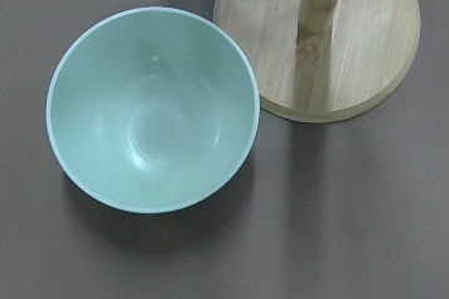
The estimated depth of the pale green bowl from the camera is 42 centimetres.
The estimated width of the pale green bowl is 13 centimetres.
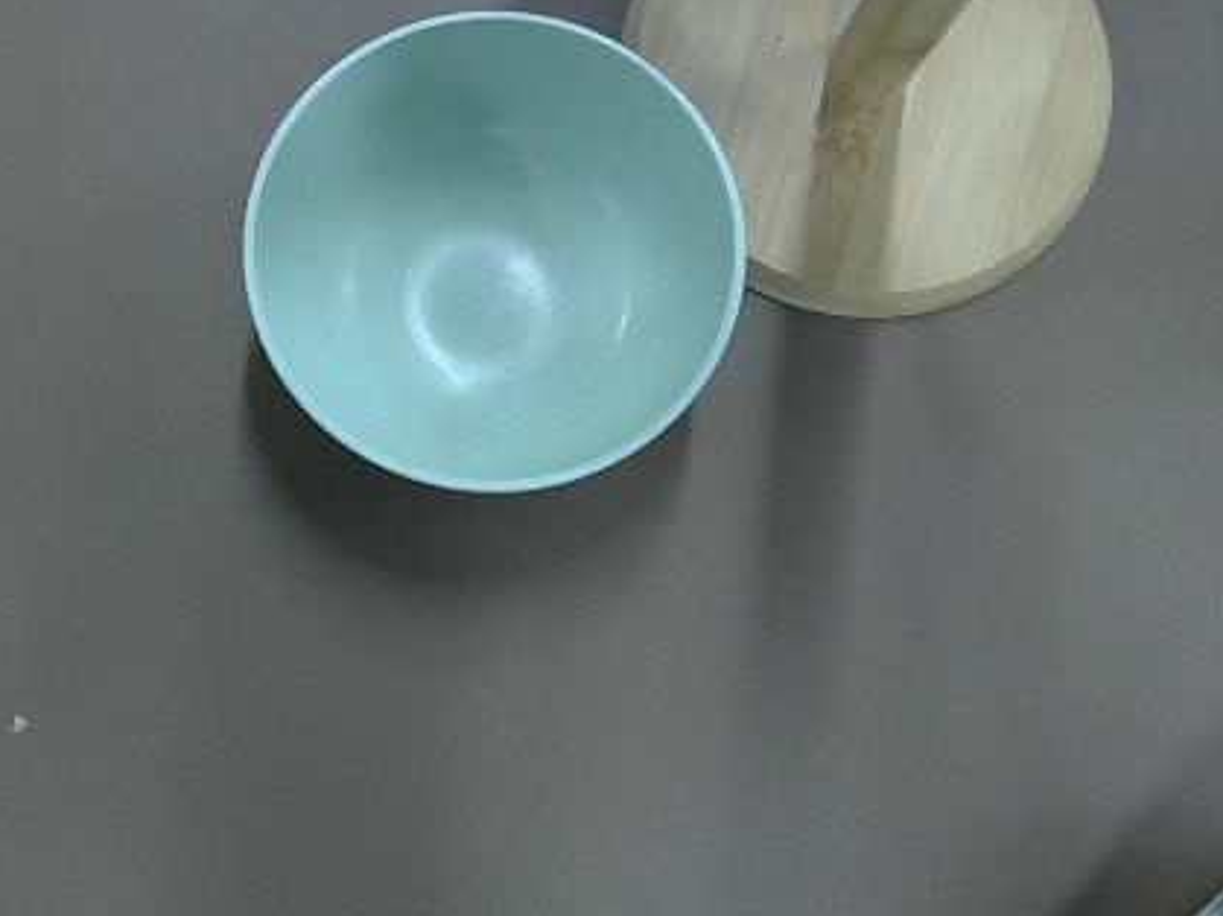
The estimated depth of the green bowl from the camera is 41 centimetres.
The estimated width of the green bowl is 13 centimetres.
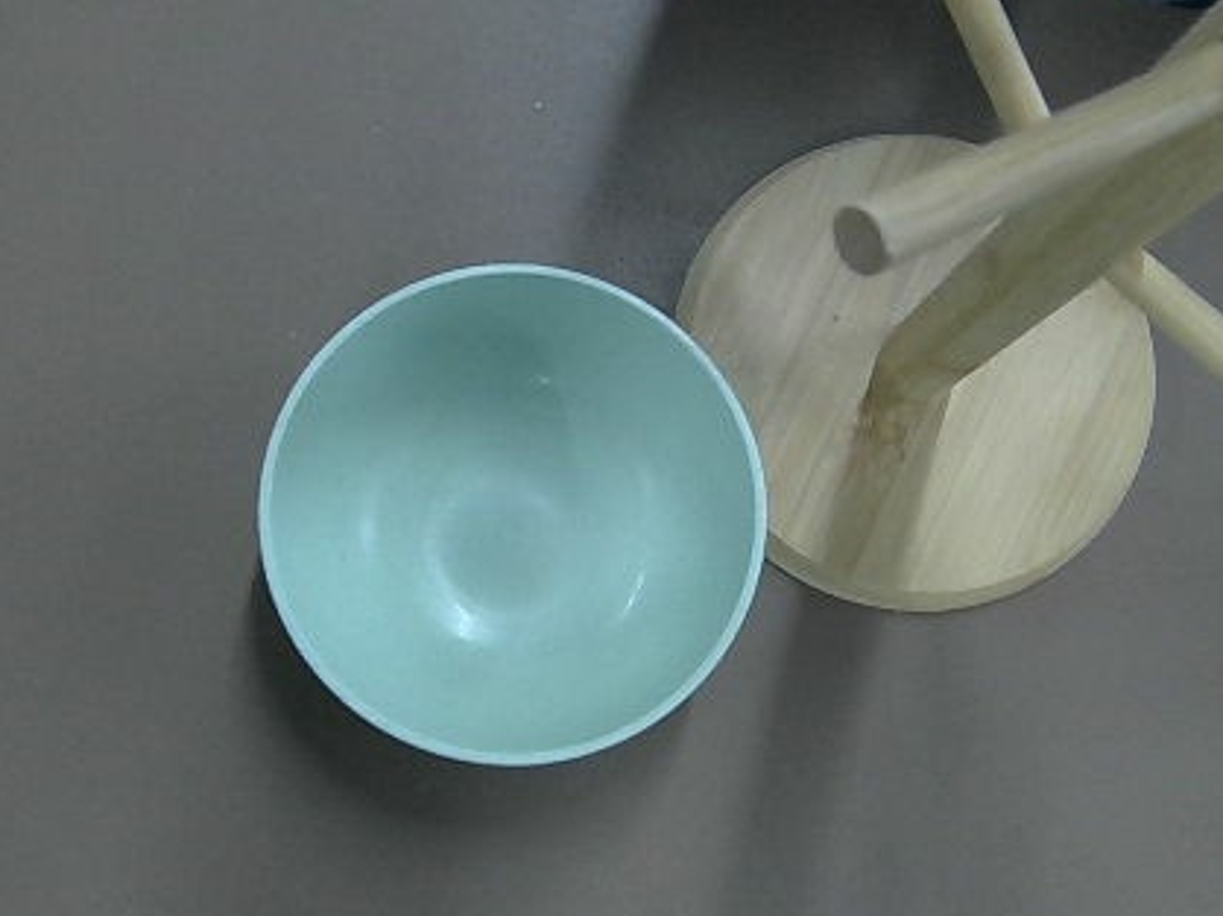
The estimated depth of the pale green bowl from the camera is 41 centimetres.
